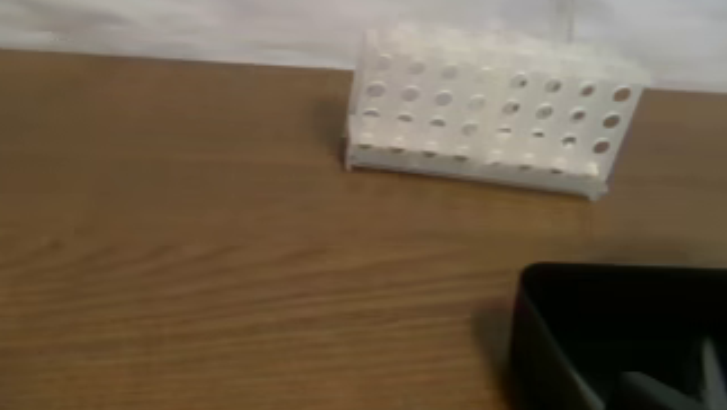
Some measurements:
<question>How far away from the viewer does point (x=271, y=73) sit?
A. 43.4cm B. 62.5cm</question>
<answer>B.</answer>
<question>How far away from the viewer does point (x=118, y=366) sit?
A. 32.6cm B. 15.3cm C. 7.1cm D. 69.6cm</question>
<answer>A.</answer>
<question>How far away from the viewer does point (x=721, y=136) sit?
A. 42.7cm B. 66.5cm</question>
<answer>B.</answer>
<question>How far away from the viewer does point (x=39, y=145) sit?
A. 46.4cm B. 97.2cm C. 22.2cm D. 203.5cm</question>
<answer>A.</answer>
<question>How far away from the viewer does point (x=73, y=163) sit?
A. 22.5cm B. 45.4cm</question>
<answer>B.</answer>
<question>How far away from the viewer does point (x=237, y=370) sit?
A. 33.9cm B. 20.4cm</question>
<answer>A.</answer>
